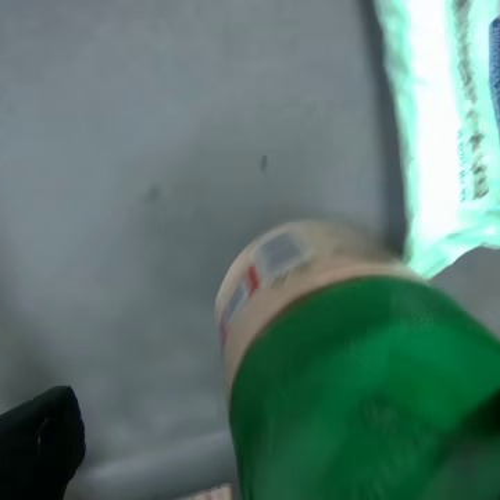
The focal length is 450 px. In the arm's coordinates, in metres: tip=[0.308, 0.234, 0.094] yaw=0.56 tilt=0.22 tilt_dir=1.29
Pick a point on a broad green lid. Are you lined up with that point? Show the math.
Broad green lid: at (375, 377)
Spot straight below the gripper: (297, 410)
Offset right in the picture: about 0.012 m
Offset up in the picture: about 0.014 m
Picture right, in the arm's axes = (cos(yaw), sin(yaw)) = (cos(0.56), sin(0.56)) = (0.847, 0.531)
Picture up, in the arm's axes = (-sin(yaw), cos(yaw)) = (-0.531, 0.847)
Move = offset right * picture right + offset up * picture up = 0.012 * (0.847, 0.531) + 0.014 * (-0.531, 0.847) = (0.003, 0.018) m
Goal = tip + move = (0.308, 0.234) + (0.003, 0.018) = (0.311, 0.252) m
Length of the move = sqrt(0.003^2 + 0.018^2) = 0.018 m
Lined up (within 0.02 m)? 0.018 < 0.02, so yes
